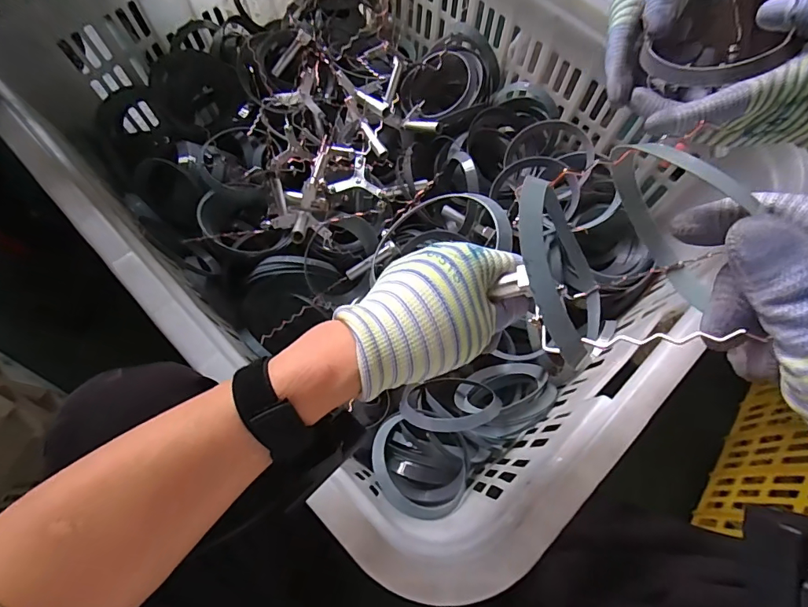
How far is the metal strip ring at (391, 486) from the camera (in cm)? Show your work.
Edge pixels: (373, 439), (455, 508)
Actual size ≈ 11.6 cm
Apparent size = √((455 − 373)² + (508 − 439)²) = 107 px
Focal length ≈ 450 px
Distance = focal length × actual size / apparent size = 450 × 11.6 / 107 = 48.8 cm
